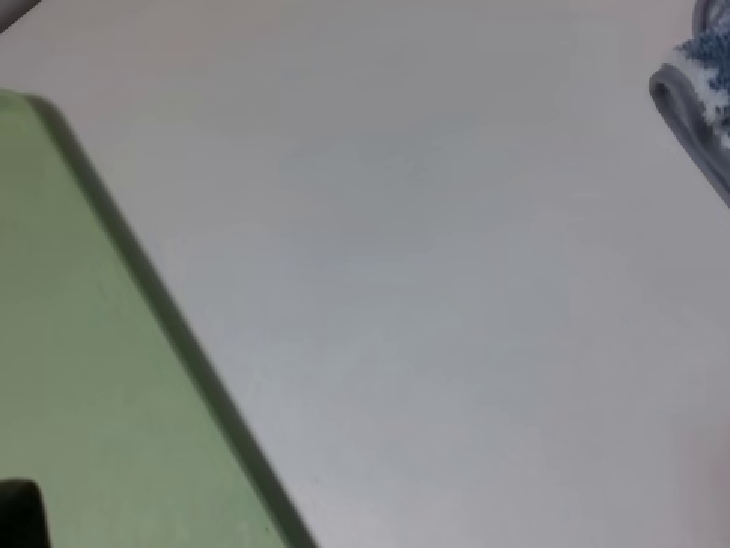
**Find the tray. Give the pixel, then the depth in centimetres.**
(32, 365), 47 centimeters

